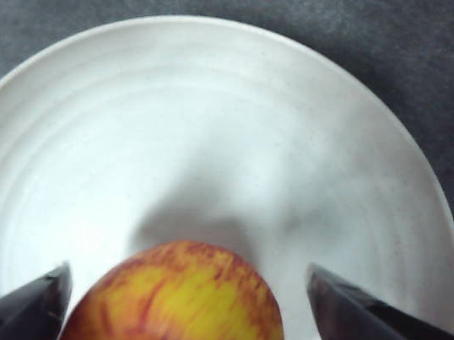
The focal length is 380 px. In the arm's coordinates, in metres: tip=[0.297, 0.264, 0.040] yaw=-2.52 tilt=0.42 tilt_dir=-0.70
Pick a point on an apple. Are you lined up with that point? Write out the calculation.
Apple: pixel (175, 330)
Where the gripper would land: (190, 274)
Error right in the image ≈ 0.000 m
Error up in the image ≈ -0.006 m
Image right, in the arm's axes = (cos(yaw), sin(yaw)) = (cos(-2.52), sin(-2.52)) = (-0.813, -0.582)
Image up, in the arm's axes = (-sin(yaw), cos(yaw)) = (0.582, -0.813)
Move = error right × image right + error up × image up = 0.000 × (-0.813, -0.582) + (-0.006) × (0.582, -0.813) = (-0.003, 0.005) m
New position = tip + move = (0.297, 0.264) + (-0.003, 0.005) = (0.294, 0.269) m
Distance to move = √((-0.003)² + 0.005²) = 0.006 m
Lined up (within 0.02 m)? 0.006 < 0.02, so yes
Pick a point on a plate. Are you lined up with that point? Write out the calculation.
Plate: pixel (184, 152)
Where the gripper would land: (190, 274)
Error right in the image ≈ -0.005 m
Error up in the image ≈ 0.048 m
Image right, in the arm's axes = (cos(yaw), sin(yaw)) = (cos(-2.52), sin(-2.52)) = (-0.813, -0.582)
Image up, in the arm's axes = (-sin(yaw), cos(yaw)) = (0.582, -0.813)
Move = error right × image right + error up × image up = -0.005 × (-0.813, -0.582) + 0.048 × (0.582, -0.813) = (0.032, -0.036) m
New position = tip + move = (0.297, 0.264) + (0.032, -0.036) = (0.329, 0.228) m
Distance to move = √(0.032² + (-0.036)²) = 0.048 m
Lined up (within 0.02 m)? 0.048 ≥ 0.02, so no
